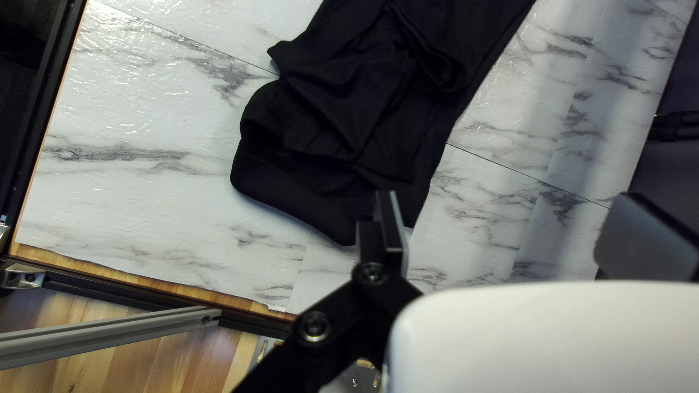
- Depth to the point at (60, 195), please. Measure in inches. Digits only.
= 16.2
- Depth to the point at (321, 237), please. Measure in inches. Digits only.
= 19.3
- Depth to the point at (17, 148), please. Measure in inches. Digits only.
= 15.8
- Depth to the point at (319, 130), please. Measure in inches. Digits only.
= 17.8
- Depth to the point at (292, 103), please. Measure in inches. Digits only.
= 17.4
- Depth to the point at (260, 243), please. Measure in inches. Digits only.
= 18.6
